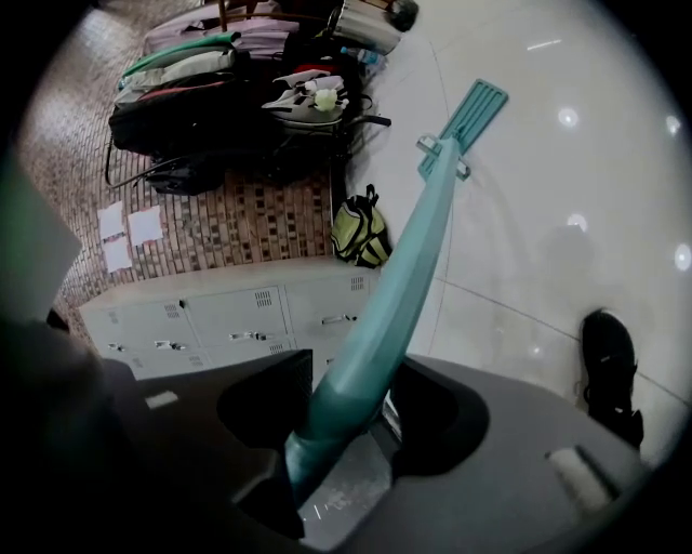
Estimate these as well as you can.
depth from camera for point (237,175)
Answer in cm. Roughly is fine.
74

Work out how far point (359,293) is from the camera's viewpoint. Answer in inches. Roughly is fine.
31

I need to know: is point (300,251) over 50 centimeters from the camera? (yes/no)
Yes

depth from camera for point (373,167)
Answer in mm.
689

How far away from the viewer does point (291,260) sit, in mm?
937

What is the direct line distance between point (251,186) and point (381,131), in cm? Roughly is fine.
74

